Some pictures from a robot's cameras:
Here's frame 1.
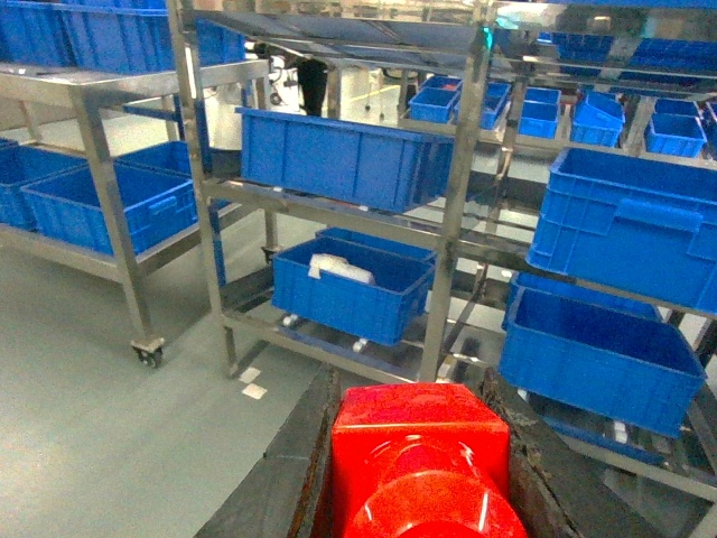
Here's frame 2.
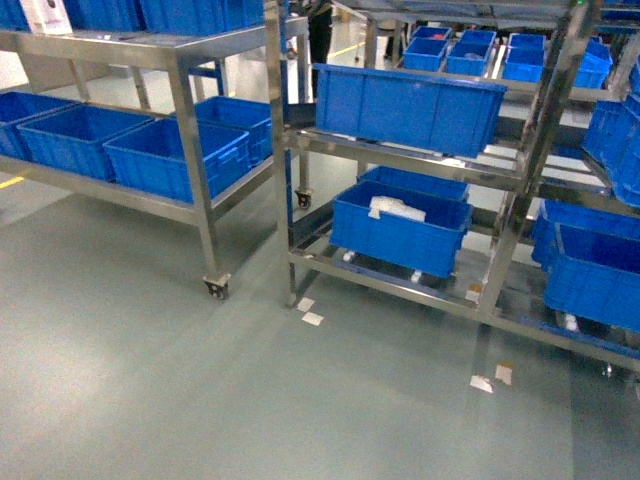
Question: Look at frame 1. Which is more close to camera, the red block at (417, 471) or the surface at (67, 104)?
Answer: The red block at (417, 471).

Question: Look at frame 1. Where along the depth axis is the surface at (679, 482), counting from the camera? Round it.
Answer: 96 cm.

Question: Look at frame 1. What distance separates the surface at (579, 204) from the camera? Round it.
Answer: 69 cm.

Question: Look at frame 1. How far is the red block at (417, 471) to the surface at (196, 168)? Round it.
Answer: 116 cm.

